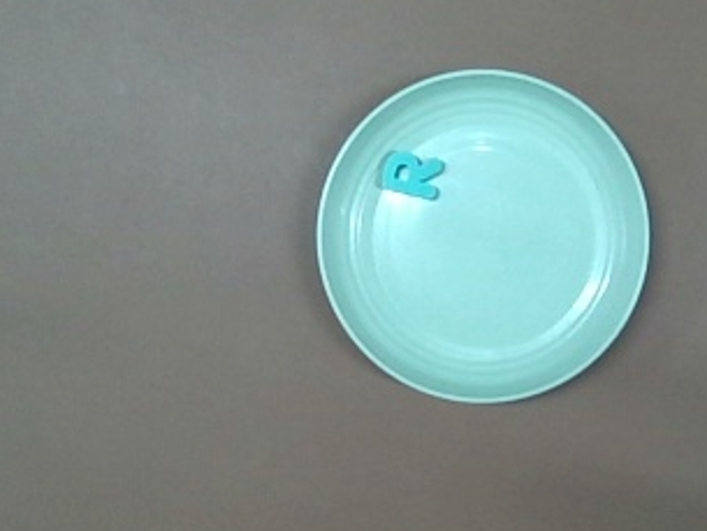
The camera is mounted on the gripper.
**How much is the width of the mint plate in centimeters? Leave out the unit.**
20.1

